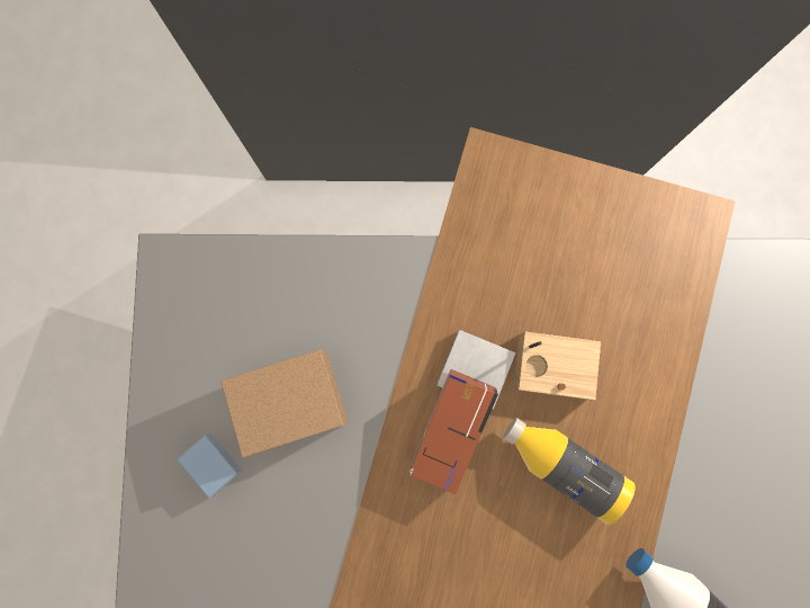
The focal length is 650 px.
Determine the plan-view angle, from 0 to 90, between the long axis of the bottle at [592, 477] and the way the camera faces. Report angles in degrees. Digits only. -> 56
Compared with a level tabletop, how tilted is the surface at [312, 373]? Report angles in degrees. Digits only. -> 0
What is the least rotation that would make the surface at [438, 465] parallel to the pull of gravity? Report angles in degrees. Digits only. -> 78
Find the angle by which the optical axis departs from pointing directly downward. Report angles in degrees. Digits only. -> 8
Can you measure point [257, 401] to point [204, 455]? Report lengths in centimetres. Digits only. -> 11
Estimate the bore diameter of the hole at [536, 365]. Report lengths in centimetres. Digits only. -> 3
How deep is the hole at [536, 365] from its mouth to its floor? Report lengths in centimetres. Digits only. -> 1
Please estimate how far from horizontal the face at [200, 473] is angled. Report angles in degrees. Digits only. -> 0
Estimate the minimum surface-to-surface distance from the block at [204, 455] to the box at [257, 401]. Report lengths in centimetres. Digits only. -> 3
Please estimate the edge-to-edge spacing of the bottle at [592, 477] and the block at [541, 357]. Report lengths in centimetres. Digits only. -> 3
